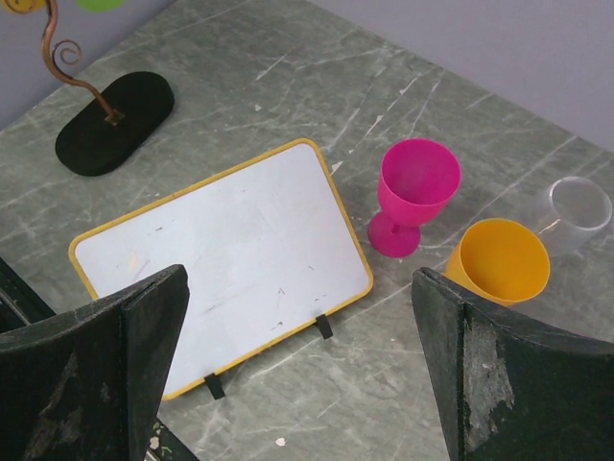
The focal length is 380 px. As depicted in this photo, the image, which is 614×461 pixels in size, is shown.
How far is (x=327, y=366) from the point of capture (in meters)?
0.470

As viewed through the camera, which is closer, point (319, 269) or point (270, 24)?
point (319, 269)

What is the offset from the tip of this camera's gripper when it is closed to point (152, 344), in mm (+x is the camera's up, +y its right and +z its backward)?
(-18, -46, 37)

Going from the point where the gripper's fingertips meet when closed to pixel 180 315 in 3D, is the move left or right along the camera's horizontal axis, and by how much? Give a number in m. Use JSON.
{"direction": "left", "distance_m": 0.046}

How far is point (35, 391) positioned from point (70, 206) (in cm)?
60.6

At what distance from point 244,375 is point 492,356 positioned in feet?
1.411

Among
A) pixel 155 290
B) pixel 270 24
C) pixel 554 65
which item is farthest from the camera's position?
pixel 270 24

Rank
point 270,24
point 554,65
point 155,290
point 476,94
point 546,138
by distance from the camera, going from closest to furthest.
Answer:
point 155,290 < point 554,65 < point 546,138 < point 476,94 < point 270,24

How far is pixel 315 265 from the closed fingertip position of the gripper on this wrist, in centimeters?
31.4

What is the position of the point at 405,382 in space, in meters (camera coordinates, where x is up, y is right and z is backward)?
(-0.189, 0.112, -0.460)

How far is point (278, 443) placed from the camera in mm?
436

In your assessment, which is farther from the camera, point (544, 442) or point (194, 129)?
point (194, 129)

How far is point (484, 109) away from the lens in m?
0.632

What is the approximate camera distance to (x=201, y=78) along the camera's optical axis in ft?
2.216

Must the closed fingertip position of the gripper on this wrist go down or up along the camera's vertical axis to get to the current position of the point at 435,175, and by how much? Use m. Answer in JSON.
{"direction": "up", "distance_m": 0.077}

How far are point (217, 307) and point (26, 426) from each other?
38.4 centimetres

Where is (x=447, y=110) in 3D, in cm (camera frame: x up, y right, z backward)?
(19.7, 22.5, -63.3)

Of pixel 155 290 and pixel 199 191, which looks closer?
pixel 155 290

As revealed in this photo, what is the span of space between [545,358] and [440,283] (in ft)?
0.181

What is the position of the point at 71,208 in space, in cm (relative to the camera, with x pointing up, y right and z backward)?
(2.9, -37.1, -57.1)

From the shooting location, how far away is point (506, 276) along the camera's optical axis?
15.90 inches

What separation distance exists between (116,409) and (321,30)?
75.9 cm

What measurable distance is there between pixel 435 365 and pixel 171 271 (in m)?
0.095

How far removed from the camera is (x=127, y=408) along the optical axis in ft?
0.319

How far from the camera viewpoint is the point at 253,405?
453 mm

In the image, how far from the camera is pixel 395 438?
0.435 metres

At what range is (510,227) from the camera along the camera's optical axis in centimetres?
37.0
